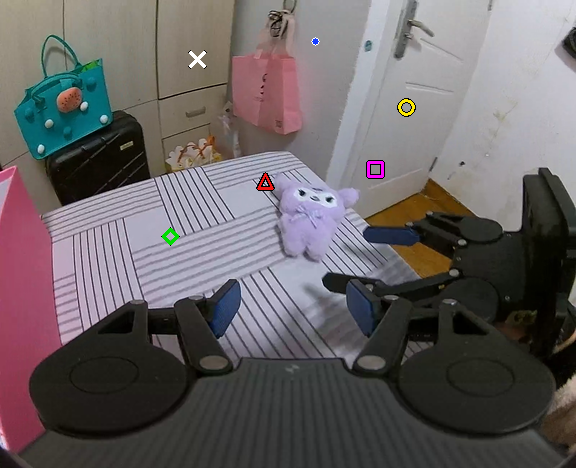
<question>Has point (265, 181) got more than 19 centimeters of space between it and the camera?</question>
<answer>yes</answer>
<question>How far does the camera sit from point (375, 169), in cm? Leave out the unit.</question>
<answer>108.9</answer>
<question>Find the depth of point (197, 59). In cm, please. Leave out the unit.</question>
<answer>91.7</answer>
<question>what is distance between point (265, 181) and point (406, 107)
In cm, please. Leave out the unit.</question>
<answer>83.3</answer>
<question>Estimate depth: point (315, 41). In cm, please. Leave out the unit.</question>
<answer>69.0</answer>
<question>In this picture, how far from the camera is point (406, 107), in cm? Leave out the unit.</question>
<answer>91.8</answer>
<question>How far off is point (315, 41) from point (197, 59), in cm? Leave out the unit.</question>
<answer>52.8</answer>
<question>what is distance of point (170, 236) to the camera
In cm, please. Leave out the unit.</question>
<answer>27.7</answer>
